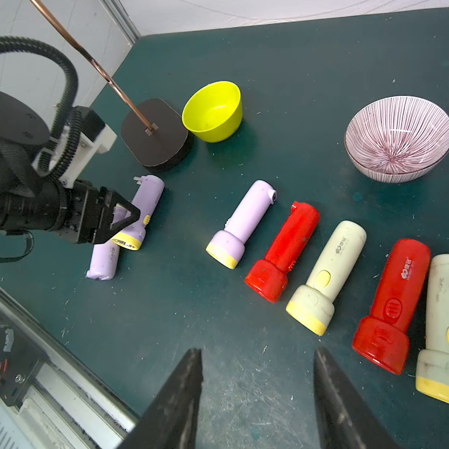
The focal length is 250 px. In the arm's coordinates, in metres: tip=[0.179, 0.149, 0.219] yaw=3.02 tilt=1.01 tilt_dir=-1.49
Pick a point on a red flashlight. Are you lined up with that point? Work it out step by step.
Red flashlight: pixel (267, 279)
Spot straight below the gripper: (315, 369)
Offset right in the picture ≈ -0.040 m
Offset up in the picture ≈ 0.084 m
Picture right, in the arm's axes = (cos(yaw), sin(yaw)) = (cos(3.02), sin(3.02)) = (-0.993, 0.121)
Picture up, in the arm's axes = (-sin(yaw), cos(yaw)) = (-0.121, -0.993)
Move = offset right × picture right + offset up × picture up = -0.040 × (-0.993, 0.121) + 0.084 × (-0.121, -0.993) = (0.030, -0.088) m
Target = tip + move = (0.179, 0.149) + (0.030, -0.088) = (0.209, 0.061) m
Distance to move = √(0.030² + (-0.088)²) = 0.093 m
Lined up (within 0.02 m)? 0.093 ≥ 0.02, so no
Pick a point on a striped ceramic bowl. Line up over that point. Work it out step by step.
Striped ceramic bowl: pixel (399, 133)
Spot straight below the gripper: (315, 369)
Offset right in the picture ≈ 0.143 m
Offset up in the picture ≈ 0.259 m
Picture right, in the arm's axes = (cos(yaw), sin(yaw)) = (cos(3.02), sin(3.02)) = (-0.993, 0.121)
Picture up, in the arm's axes = (-sin(yaw), cos(yaw)) = (-0.121, -0.993)
Move = offset right × picture right + offset up × picture up = 0.143 × (-0.993, 0.121) + 0.259 × (-0.121, -0.993) = (-0.173, -0.240) m
Target = tip + move = (0.179, 0.149) + (-0.173, -0.240) = (0.006, -0.091) m
Distance to move = √((-0.173)² + (-0.240)²) = 0.296 m
Lined up to begin with (within 0.02 m)? 0.296 ≥ 0.02, so no
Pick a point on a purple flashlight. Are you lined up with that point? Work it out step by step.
Purple flashlight: pixel (225, 248)
Spot straight below the gripper: (315, 369)
Offset right in the picture ≈ -0.094 m
Offset up in the picture ≈ 0.126 m
Picture right, in the arm's axes = (cos(yaw), sin(yaw)) = (cos(3.02), sin(3.02)) = (-0.993, 0.121)
Picture up, in the arm's axes = (-sin(yaw), cos(yaw)) = (-0.121, -0.993)
Move = offset right × picture right + offset up × picture up = -0.094 × (-0.993, 0.121) + 0.126 × (-0.121, -0.993) = (0.078, -0.136) m
Target = tip + move = (0.179, 0.149) + (0.078, -0.136) = (0.257, 0.013) m
Distance to move = √(0.078² + (-0.136)²) = 0.157 m
Lined up (within 0.02 m)? 0.157 ≥ 0.02, so no
